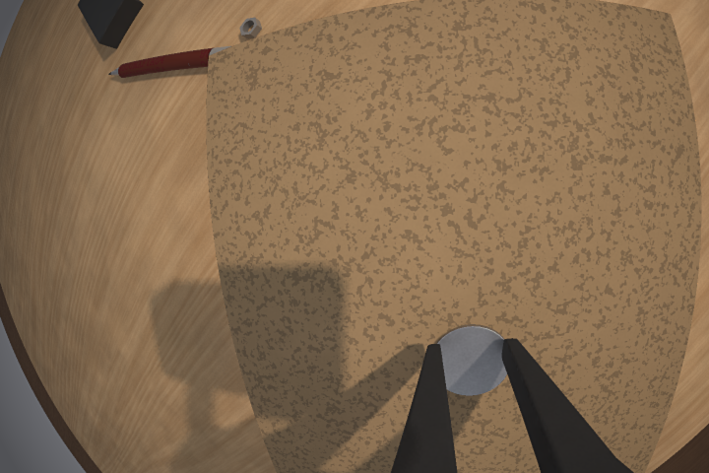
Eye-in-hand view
Operator: Determine the axial distance between the fingertips and the pen. I need it in cm. Number only.
Robot: 8.1
Operator: Robot, how far forward along the gripper's pointing direction is the block seen at [110, 19] from your fingertips? I need it in cm. Number only.
Robot: 9.2
Operator: Which is the shorter reach from the fingertips, the coin or pixel [380, 176]?
Robot: coin
Operator: How much reach is still needed along the approach axis to get level with the nut? I need it in cm. Number only.
Robot: 7.9
Operator: Is the box seen at [455, 220] inside 5cm of the manipulator's finger tips? Yes or no?
Robot: Yes.
Operator: Operator check: the nut left or right of TCP?
Robot: left
Operator: Say how far the tool tip is from pixel [144, 49]. I need it in cm. Number only.
Robot: 24.9
